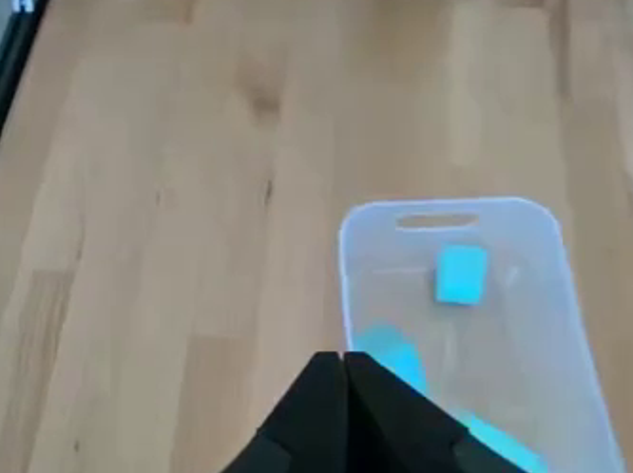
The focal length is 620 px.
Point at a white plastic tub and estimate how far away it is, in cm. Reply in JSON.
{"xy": [504, 350], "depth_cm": 44.0}
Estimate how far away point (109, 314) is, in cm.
45.5
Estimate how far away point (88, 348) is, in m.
0.443
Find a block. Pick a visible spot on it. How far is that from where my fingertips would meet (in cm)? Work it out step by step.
Where the fingertips would meet: at (330, 382), depth ≈ 10.9 cm
Block: at (460, 270), depth ≈ 43.6 cm
Forward = object depth - fingertip depth = 43.6 - 10.9 = 32.7 cm
Right of the fingertips ≈ 12.5 cm
Down from the fingertips ≈ -2.4 cm
Straight-line distance = √(forward² + right² + down²) = √(32.7² + 12.5² + (-2.4)²) = 35.1 cm
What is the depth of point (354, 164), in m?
0.509
